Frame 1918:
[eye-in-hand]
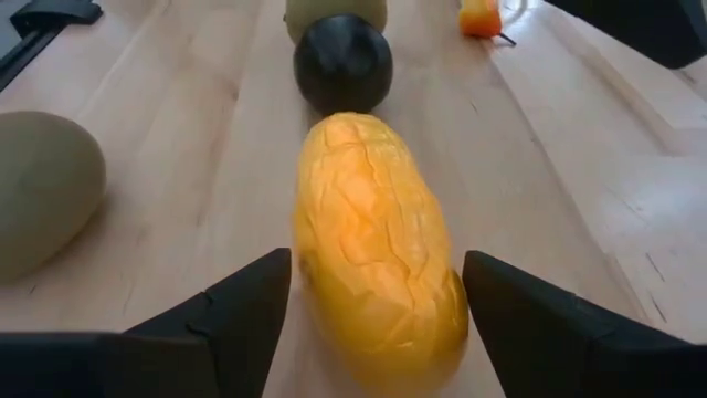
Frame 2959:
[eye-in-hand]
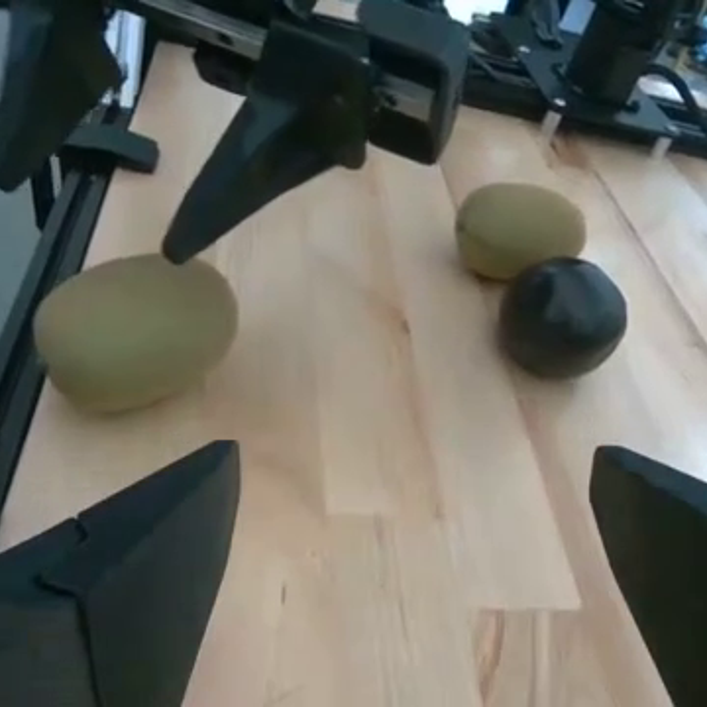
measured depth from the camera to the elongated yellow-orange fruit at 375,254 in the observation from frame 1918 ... 96 millimeters
